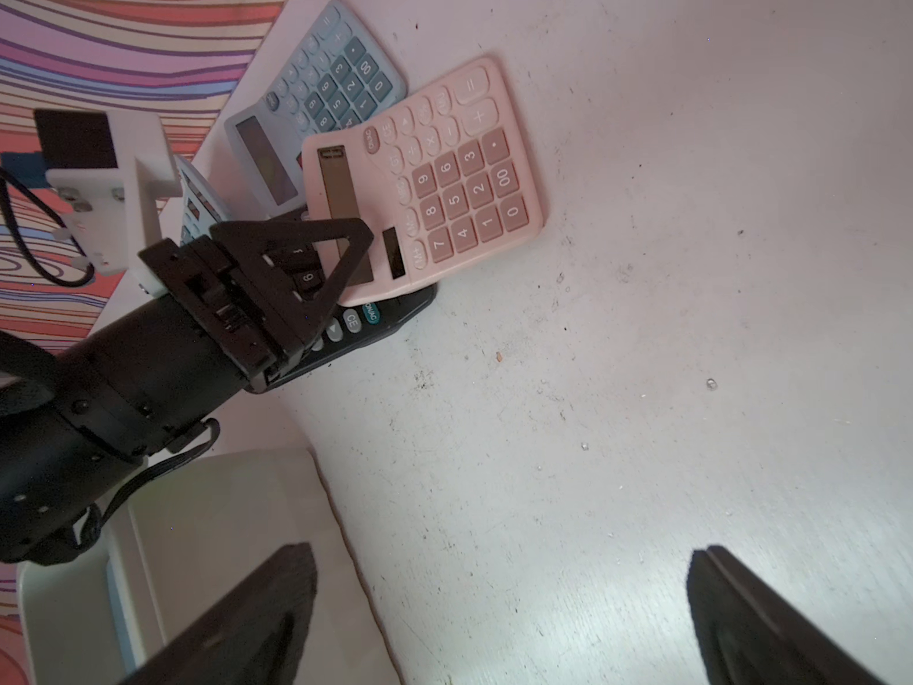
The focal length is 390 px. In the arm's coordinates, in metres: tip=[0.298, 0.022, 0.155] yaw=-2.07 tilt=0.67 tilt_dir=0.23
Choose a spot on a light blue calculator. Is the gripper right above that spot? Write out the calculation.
Light blue calculator: at (340, 83)
Going straight down, the gripper lands at: (629, 447)
Gap right in the image: about -0.224 m
Gap up in the image: about 0.252 m
Image right, in the arm's axes = (cos(yaw), sin(yaw)) = (cos(-2.07), sin(-2.07)) = (-0.479, -0.878)
Image up, in the arm's axes = (-sin(yaw), cos(yaw)) = (0.878, -0.479)
Move = gap right * image right + gap up * image up = -0.224 * (-0.479, -0.878) + 0.252 * (0.878, -0.479) = (0.329, 0.076) m
Target = tip + move = (0.298, 0.022) + (0.329, 0.076) = (0.627, 0.098) m
Length of the move = sqrt(0.329^2 + 0.076^2) = 0.338 m
Lined up (within 0.02 m)? 0.338 >= 0.02, so no
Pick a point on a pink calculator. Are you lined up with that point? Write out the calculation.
Pink calculator: at (429, 172)
Going straight down, the gripper lands at: (629, 447)
Gap right in the image: about -0.129 m
Gap up in the image: about 0.164 m
Image right, in the arm's axes = (cos(yaw), sin(yaw)) = (cos(-2.07), sin(-2.07)) = (-0.479, -0.878)
Image up, in the arm's axes = (-sin(yaw), cos(yaw)) = (0.878, -0.479)
Move = gap right * image right + gap up * image up = -0.129 * (-0.479, -0.878) + 0.164 * (0.878, -0.479) = (0.206, 0.035) m
Target = tip + move = (0.298, 0.022) + (0.206, 0.035) = (0.504, 0.057) m
Length of the move = sqrt(0.206^2 + 0.035^2) = 0.209 m
Lined up (within 0.02 m)? 0.209 >= 0.02, so no
